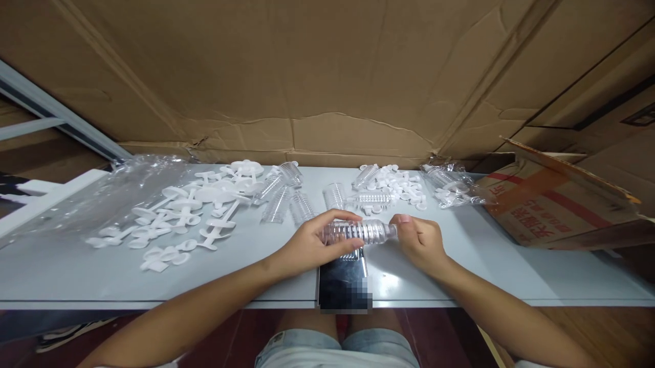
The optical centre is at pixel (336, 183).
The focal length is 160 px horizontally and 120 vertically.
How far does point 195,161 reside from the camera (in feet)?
1.571

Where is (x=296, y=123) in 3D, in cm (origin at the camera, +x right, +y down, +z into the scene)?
(-10.0, -19.7, 40.2)

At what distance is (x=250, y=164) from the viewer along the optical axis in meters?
0.430

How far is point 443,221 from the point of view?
0.354m

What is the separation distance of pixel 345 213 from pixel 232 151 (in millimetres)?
424

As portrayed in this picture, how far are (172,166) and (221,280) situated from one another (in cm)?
43.0

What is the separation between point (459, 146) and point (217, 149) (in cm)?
65.9

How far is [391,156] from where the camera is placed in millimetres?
473

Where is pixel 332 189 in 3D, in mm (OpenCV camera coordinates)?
(-10, 20, 380)

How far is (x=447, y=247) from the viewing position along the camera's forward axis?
1.015 feet

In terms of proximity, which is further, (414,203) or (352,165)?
(352,165)

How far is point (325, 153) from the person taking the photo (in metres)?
0.458

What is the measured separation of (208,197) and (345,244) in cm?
33.6

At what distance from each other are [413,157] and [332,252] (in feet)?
1.376

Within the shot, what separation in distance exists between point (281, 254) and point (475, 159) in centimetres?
57.9

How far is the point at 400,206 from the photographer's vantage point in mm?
376

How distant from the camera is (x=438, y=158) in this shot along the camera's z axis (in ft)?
1.531

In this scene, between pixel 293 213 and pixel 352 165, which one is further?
pixel 352 165

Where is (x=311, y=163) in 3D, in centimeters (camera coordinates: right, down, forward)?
(-7.6, -7.4, 48.1)

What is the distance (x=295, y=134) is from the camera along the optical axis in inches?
16.69

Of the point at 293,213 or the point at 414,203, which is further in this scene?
the point at 414,203
